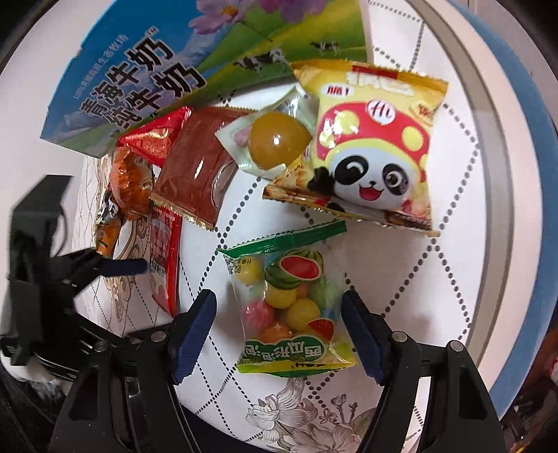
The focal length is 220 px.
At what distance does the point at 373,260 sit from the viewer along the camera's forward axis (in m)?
0.10

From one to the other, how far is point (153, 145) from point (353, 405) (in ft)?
0.87

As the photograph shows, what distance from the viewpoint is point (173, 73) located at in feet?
0.34

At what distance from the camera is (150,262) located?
0.19 m

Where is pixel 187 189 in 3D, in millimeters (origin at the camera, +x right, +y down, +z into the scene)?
(-69, -34, 149)

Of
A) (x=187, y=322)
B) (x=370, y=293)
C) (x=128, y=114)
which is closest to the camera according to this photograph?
(x=187, y=322)

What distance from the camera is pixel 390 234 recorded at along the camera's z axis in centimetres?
10.2

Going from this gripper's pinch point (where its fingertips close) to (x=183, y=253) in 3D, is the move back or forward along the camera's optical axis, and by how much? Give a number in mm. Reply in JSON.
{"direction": "forward", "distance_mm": 40}

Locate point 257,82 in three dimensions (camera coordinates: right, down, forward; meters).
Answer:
(-0.016, -0.111, 0.127)

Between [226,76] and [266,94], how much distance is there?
33 mm

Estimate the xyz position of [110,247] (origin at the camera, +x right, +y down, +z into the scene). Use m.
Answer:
(-0.206, 0.015, 0.201)

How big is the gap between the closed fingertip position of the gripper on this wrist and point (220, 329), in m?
0.06

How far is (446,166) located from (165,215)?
0.21 metres

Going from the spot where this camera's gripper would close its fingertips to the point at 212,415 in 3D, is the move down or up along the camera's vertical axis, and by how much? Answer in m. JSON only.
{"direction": "down", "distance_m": 0.146}

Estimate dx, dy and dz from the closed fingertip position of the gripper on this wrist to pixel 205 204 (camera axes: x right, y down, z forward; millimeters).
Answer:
(-53, -58, 17)

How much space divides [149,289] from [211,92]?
0.20 m

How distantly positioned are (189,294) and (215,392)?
9.9 centimetres

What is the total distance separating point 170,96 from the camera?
0.13 m

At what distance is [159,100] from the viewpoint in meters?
0.13

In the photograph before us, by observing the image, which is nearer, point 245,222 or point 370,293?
point 370,293

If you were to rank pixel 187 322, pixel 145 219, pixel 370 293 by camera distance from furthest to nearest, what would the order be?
1. pixel 145 219
2. pixel 370 293
3. pixel 187 322

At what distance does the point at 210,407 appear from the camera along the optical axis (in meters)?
0.16

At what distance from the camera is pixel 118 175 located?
16.7cm

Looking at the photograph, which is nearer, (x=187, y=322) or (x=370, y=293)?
(x=187, y=322)

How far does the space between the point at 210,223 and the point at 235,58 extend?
0.12 m

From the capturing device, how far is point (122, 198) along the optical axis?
17.3 centimetres

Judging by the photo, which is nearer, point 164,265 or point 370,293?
point 370,293
